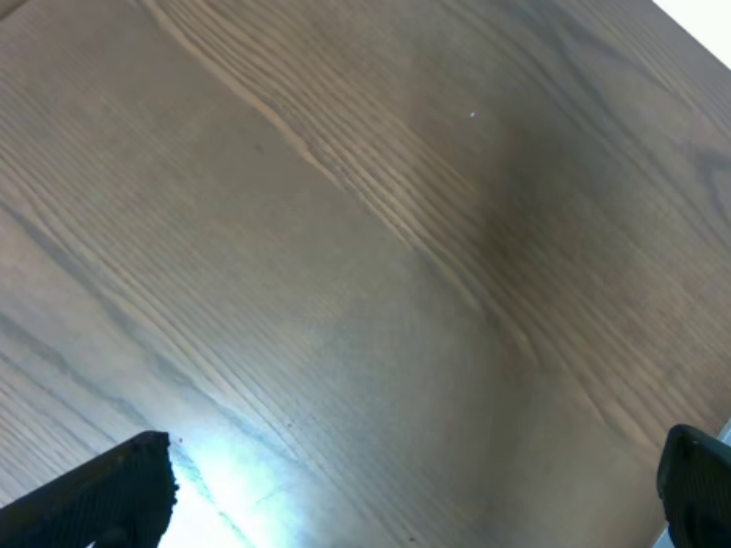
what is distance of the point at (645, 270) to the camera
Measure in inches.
17.0
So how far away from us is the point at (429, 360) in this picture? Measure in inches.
16.1
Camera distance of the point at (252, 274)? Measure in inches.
16.3
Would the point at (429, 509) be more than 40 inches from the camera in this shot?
No
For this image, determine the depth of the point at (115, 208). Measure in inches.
16.4
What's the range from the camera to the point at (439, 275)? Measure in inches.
16.6
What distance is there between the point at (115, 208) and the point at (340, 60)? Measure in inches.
8.8
